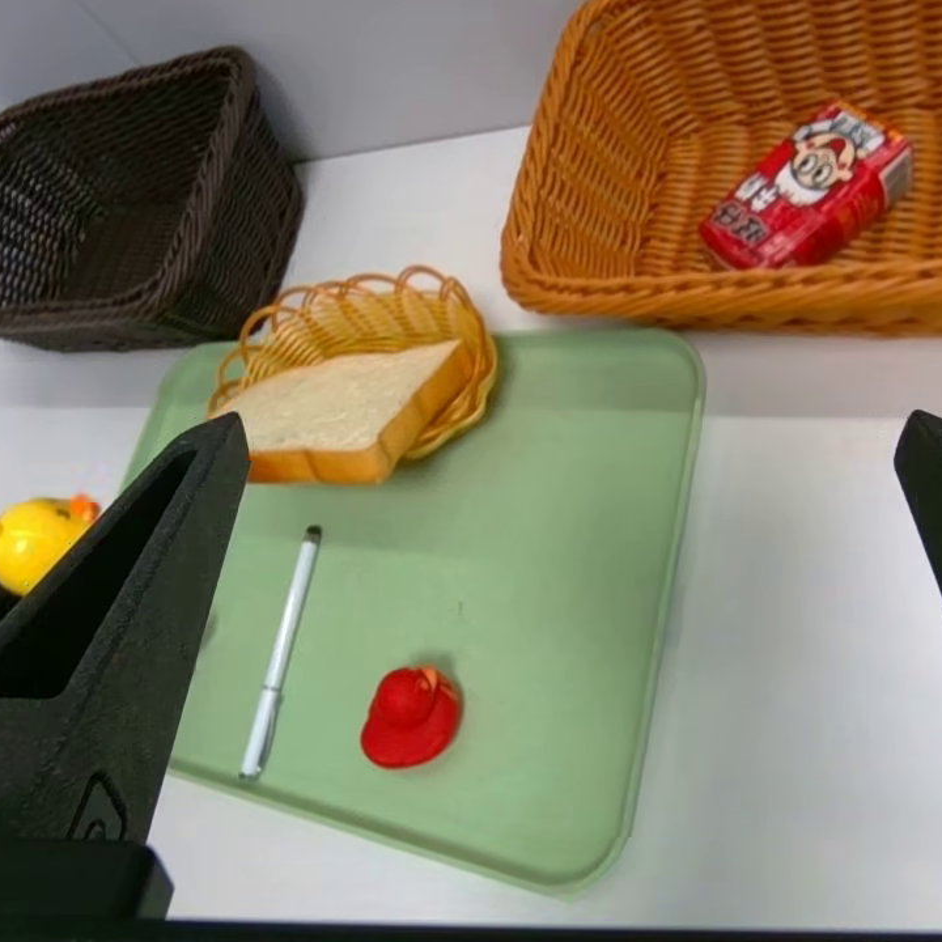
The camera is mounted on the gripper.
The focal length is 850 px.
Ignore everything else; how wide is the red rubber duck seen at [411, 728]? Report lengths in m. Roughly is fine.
0.04 meters

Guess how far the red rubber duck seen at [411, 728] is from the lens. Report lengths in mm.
382 millimeters

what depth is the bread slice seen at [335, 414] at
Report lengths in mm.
415 millimeters

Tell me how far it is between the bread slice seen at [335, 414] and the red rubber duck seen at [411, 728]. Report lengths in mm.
153 millimeters

